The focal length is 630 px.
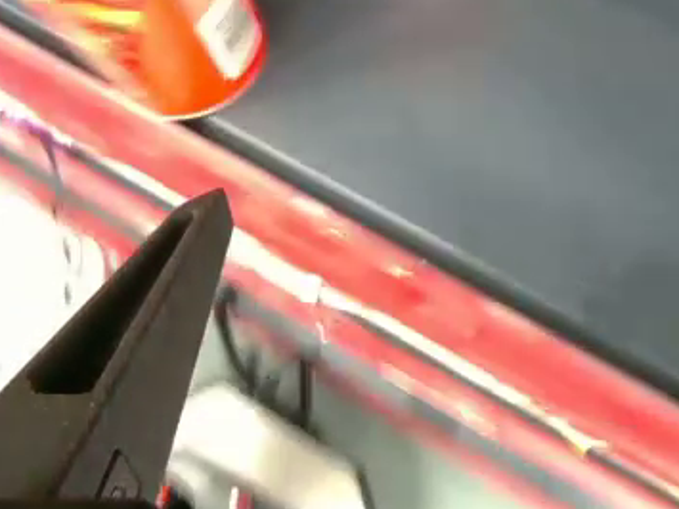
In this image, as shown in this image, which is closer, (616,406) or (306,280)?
(616,406)

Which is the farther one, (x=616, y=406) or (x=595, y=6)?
(x=595, y=6)

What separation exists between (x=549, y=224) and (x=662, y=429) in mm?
82

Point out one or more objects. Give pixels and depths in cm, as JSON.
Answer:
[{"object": "can", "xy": [155, 4], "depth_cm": 20.7}, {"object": "rail", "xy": [385, 272], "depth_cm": 24.0}]

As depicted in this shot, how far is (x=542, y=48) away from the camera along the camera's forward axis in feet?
0.842

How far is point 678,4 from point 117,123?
24.9 cm

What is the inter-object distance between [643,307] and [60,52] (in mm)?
265

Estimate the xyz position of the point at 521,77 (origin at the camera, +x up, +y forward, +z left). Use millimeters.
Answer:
(74, 254, -77)

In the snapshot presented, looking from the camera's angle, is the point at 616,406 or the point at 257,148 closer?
the point at 616,406

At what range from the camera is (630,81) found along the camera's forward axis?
247 mm

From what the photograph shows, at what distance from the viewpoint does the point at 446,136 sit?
0.249 m

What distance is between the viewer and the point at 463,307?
0.228m

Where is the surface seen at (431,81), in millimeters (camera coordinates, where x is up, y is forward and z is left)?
(72, 259, -39)

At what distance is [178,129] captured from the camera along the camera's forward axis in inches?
10.70

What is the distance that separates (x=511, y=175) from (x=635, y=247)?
5.4 centimetres

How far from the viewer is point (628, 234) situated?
22.5 centimetres

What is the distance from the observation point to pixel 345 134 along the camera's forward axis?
0.255 meters

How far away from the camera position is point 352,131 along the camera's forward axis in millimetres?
255
